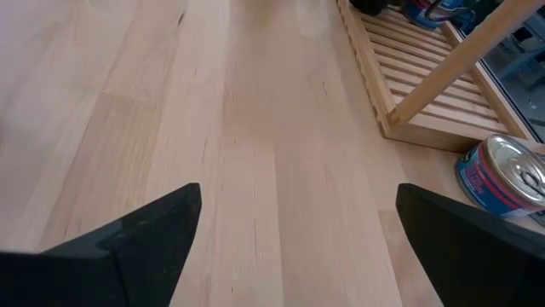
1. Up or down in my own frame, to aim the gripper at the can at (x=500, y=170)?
down
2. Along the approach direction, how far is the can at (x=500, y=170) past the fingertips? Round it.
around 6in
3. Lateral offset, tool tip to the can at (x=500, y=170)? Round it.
right 8in
